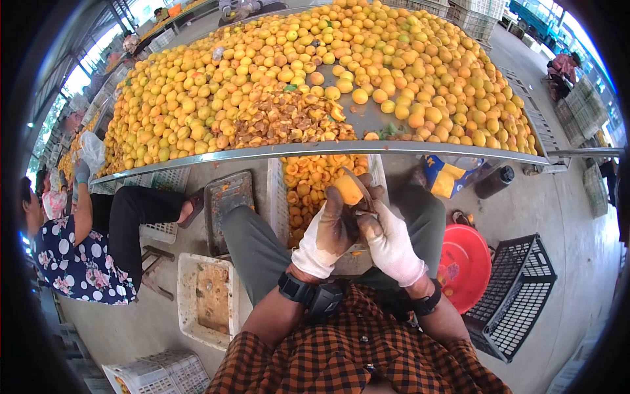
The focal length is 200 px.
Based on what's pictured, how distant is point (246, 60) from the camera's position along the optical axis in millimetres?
540

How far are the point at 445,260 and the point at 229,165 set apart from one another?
1.182 m

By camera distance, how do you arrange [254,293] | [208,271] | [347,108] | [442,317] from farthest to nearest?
1. [208,271]
2. [347,108]
3. [254,293]
4. [442,317]

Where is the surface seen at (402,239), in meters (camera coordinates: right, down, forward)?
(0.100, 0.056, 0.250)

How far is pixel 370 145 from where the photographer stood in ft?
1.404

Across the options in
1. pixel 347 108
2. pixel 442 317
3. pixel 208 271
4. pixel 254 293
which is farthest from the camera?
pixel 208 271

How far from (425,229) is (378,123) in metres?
0.303

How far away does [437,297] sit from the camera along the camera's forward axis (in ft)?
0.821

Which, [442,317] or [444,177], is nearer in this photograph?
[442,317]

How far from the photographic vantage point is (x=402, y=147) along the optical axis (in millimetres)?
425

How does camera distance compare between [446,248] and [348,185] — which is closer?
[348,185]

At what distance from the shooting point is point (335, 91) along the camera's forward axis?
1.720 ft

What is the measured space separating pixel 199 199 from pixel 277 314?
871mm

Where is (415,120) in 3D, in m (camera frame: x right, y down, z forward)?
(0.241, -0.206, 0.477)

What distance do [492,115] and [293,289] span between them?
713 mm

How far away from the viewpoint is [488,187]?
2.813 feet

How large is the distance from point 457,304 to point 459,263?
0.205 metres

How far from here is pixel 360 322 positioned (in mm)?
282

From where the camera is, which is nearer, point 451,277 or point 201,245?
point 451,277

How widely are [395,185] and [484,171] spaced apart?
46.2 centimetres

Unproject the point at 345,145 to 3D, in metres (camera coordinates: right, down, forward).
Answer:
(0.042, -0.114, 0.436)

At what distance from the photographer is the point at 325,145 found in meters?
0.435

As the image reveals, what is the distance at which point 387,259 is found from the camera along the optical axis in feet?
0.814
